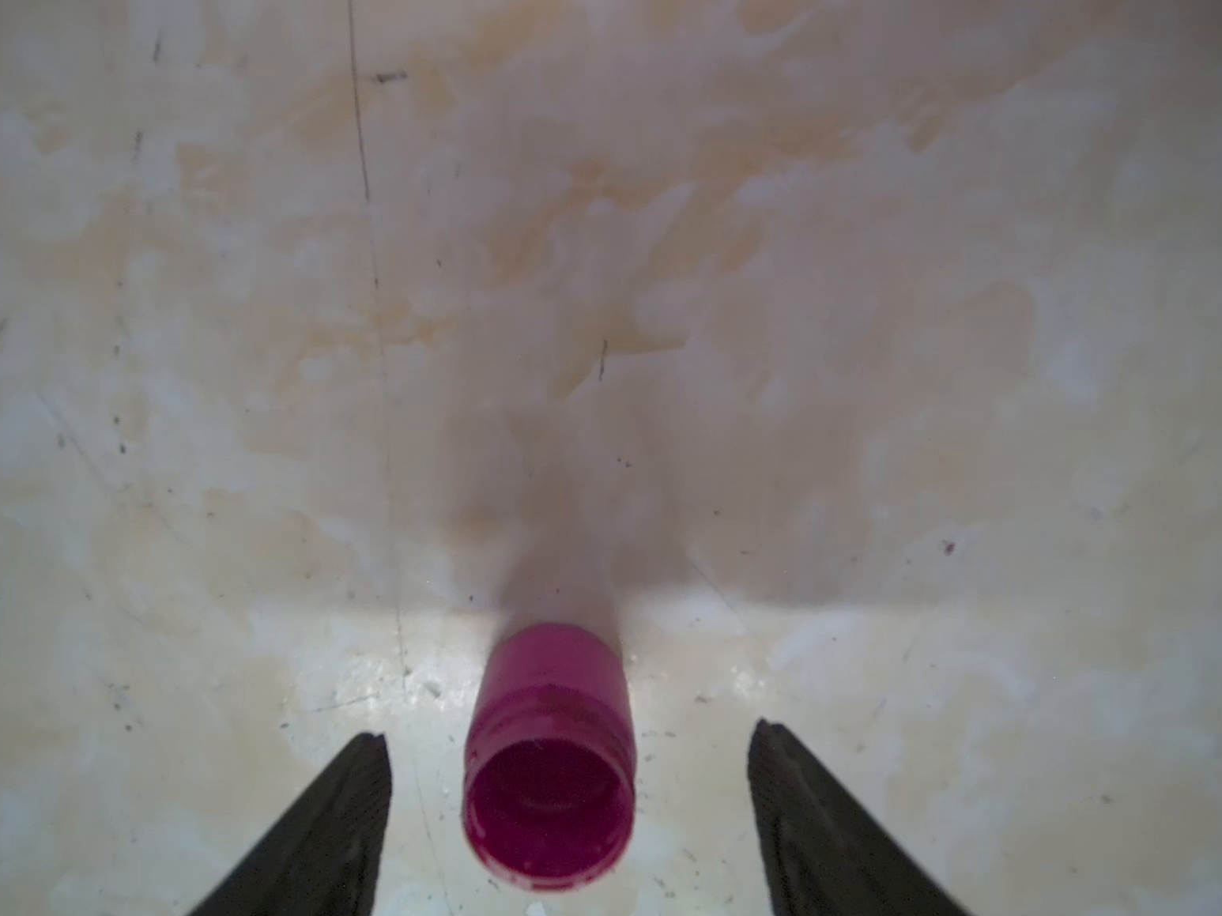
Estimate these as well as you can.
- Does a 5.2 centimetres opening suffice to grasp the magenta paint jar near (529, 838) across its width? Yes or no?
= yes
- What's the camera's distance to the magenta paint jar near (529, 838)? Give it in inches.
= 3.9
